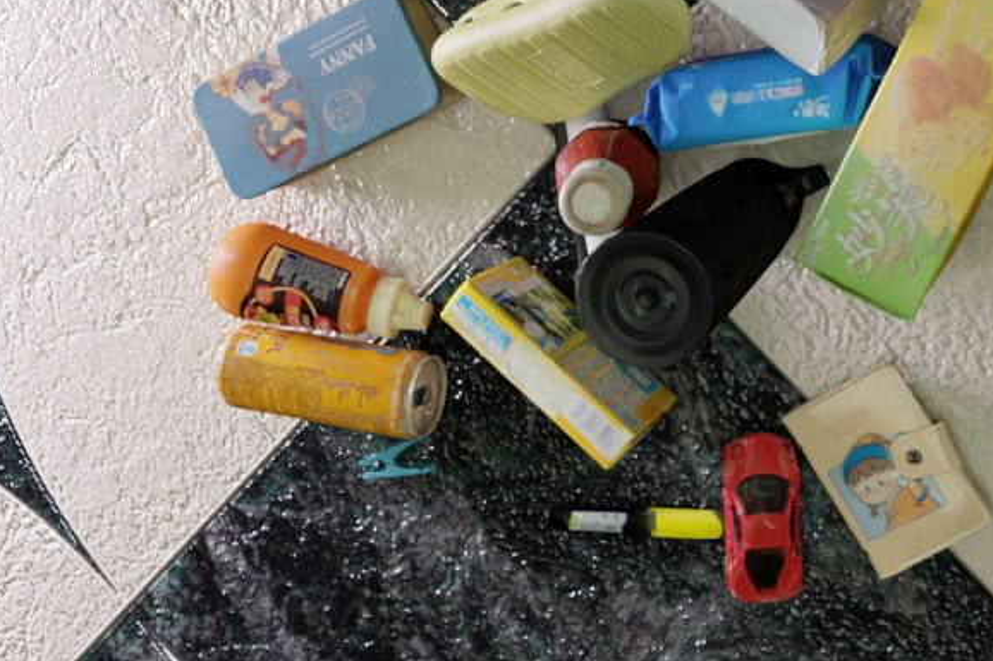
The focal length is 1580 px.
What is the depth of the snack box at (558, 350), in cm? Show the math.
Edge pixels: (472, 273), (645, 434)
Real span ~ 14.7 cm
Apparent span = sqrt((645 - 472)**2 + (434 - 273)**2) = 236 px
Depth = focal length * real span / apparent span = 1580 * 14.7 / 236 = 98.4 cm
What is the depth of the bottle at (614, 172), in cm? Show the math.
Edge pixels: (607, 121), (607, 235)
Real span ~ 6.3 cm
Apparent span = 235 - 121 = 114 px
Depth = focal length * real span / apparent span = 1580 * 6.3 / 114 = 87.3 cm
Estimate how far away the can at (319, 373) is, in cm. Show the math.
Edge pixels: (220, 363), (446, 400)
Real span ~ 15.3 cm
Apparent span = sqrt((446 - 220)**2 + (400 - 363)**2) = 229 px
Depth = focal length * real span / apparent span = 1580 * 15.3 / 229 = 105.6 cm
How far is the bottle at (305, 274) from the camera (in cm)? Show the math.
Edge pixels: (208, 267), (432, 308)
Real span ~ 15.1 cm
Apparent span = sqrt((432 - 208)**2 + (308 - 267)**2) = 228 px
Depth = focal length * real span / apparent span = 1580 * 15.1 / 228 = 104.6 cm
